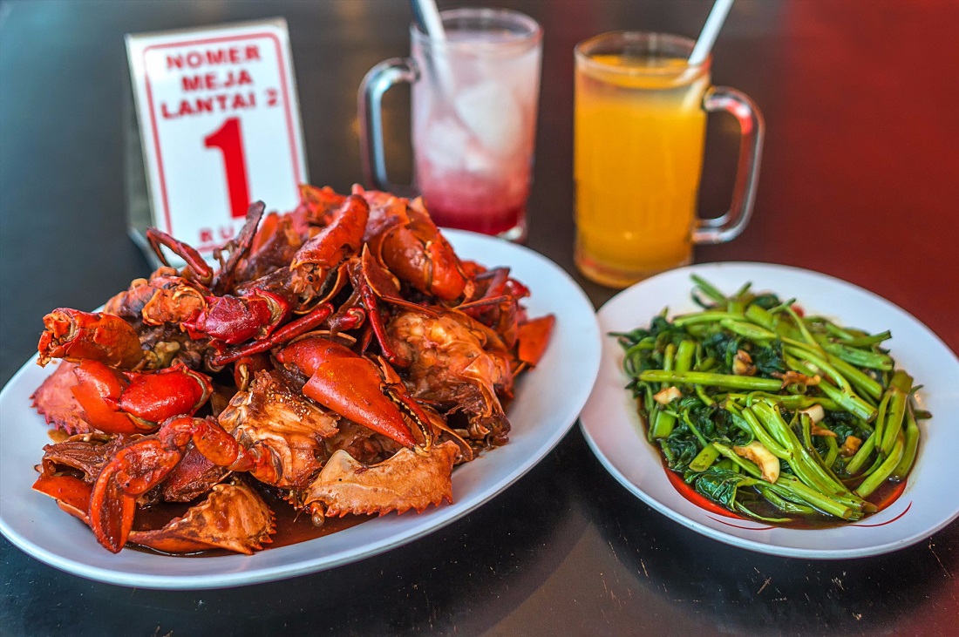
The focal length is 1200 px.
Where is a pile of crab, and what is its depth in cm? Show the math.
Position in the image: (285, 377)
Edge pixels: (47, 446), (549, 316)
Span in pixels = √((549 - 47)² + (446 - 316)²) = 519 px
Real span ≈ 23.0 cm
Distance = focal length · real span / span in pixels = 1200 · 23.0 / 519 = 53.2 cm
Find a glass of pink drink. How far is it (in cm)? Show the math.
Position in the image: (465, 118)
Edge pixels: (463, 228), (467, 10)
Span in pixels = √((467 - 463)² + (228 - 10)²) = 218 px
Real span ≈ 13.0 cm
Distance = focal length · real span / span in pixels = 1200 · 13.0 / 218 = 71.6 cm
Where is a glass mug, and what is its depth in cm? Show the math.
Position in the image: (650, 156)
Edge pixels: (644, 277), (652, 34)
Span in pixels = √((652 - 644)² + (277 - 34)²) = 243 px
Real span ≈ 13.9 cm
Distance = focal length · real span / span in pixels = 1200 · 13.9 / 243 = 68.6 cm
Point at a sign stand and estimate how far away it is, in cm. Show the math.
Position in the image: (210, 132)
Edge pixels: (180, 263), (235, 24)
Span in pixels = √((235 - 180)² + (263 - 24)²) = 245 px
Real span ≈ 14.4 cm
Distance = focal length · real span / span in pixels = 1200 · 14.4 / 245 = 70.5 cm
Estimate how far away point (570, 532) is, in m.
0.554
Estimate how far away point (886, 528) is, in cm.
52.1
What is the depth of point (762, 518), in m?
0.533
